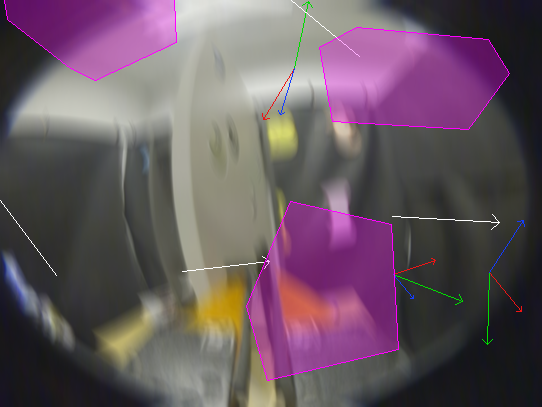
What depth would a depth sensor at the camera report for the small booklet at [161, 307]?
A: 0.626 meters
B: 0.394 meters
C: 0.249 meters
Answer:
A
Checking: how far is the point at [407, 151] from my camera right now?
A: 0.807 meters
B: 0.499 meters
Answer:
A
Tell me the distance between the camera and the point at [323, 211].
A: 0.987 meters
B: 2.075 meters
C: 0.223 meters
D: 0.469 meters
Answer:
A
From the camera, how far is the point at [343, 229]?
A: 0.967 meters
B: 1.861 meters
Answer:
A
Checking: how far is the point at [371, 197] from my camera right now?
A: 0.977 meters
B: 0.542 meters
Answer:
A
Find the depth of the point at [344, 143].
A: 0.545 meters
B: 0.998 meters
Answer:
B
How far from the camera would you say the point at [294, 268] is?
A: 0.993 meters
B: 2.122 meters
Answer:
A
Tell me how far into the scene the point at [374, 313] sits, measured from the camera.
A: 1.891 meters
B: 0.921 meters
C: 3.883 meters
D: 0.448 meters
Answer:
B
